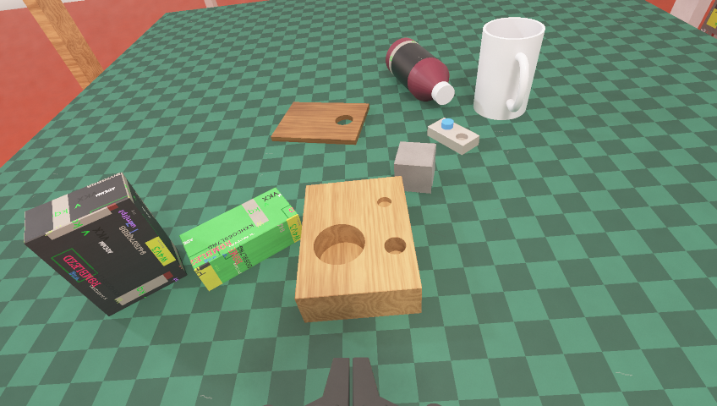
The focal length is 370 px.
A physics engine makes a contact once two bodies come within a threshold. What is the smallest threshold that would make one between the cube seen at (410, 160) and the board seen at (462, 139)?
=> About 48 mm
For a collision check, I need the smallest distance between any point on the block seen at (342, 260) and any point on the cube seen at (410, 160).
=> About 18 mm
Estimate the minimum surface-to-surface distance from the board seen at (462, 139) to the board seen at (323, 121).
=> About 98 mm
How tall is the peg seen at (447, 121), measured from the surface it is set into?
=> About 8 mm
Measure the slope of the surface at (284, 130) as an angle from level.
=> About 0°
